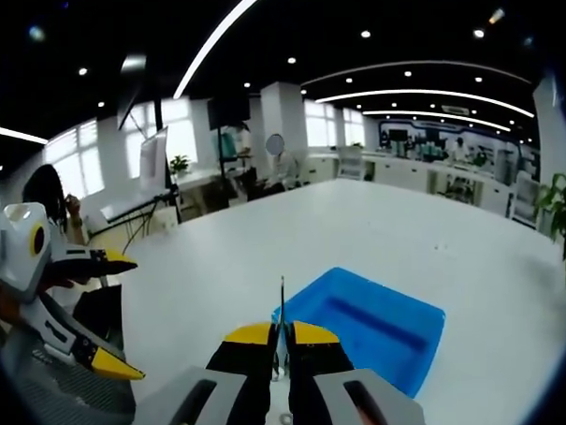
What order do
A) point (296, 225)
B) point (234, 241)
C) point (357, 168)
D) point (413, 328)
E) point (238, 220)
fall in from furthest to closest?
point (357, 168) > point (238, 220) > point (296, 225) > point (234, 241) > point (413, 328)

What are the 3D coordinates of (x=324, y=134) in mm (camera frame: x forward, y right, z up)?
(5461, 1212, 2320)

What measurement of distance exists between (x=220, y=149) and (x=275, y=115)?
2691 millimetres

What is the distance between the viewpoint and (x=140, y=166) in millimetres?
746

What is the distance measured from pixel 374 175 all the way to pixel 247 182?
69.76 inches

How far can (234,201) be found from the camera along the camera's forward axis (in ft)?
7.69

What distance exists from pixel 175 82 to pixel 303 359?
174.61 inches

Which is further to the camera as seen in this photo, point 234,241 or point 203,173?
point 203,173

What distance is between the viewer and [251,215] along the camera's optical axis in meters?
0.64

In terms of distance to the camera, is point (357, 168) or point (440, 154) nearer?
point (357, 168)

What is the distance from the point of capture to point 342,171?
297.1cm

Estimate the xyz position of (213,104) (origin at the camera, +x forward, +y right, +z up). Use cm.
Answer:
(167.7, -67.5, 108.7)

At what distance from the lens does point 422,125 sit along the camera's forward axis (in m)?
4.10

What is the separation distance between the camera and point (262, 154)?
4.56 meters

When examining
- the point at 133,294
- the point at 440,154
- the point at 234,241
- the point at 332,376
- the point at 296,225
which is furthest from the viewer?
the point at 440,154

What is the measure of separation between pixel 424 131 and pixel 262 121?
171.89 inches

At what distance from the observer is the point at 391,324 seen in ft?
0.63

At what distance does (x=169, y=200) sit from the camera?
0.78 meters

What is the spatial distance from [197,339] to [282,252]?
24.7 centimetres

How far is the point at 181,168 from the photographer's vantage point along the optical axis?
2.83 m

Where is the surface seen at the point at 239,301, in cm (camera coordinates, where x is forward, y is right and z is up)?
(27.4, -6.7, -13.5)

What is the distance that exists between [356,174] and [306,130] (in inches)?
84.03
